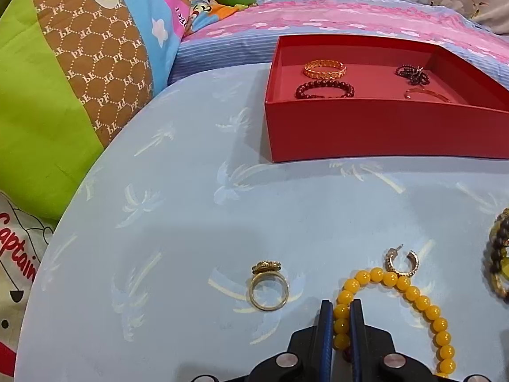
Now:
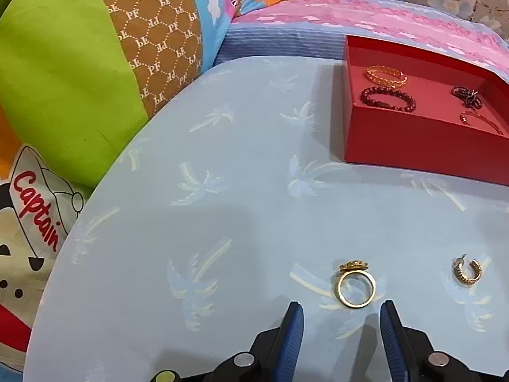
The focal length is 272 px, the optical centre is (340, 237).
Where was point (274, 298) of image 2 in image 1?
[196, 304]
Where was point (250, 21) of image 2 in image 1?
[200, 37]
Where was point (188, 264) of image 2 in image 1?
[126, 280]
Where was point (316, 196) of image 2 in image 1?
[238, 201]
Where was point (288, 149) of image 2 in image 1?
[218, 158]
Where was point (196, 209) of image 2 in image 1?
[134, 228]
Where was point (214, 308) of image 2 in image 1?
[145, 319]
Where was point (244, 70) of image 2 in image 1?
[191, 86]
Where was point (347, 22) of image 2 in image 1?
[296, 22]
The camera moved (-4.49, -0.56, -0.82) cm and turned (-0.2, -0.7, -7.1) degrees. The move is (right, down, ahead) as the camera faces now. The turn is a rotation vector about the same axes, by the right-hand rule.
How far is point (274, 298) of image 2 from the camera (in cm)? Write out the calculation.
Same point in image 1: (196, 304)
Lens distortion: too large to triangulate
Depth by eye ≈ 13.2 cm
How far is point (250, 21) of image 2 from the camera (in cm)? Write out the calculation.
Same point in image 1: (200, 37)
Lens distortion: too large to triangulate
Depth by eye ≈ 36.8 cm
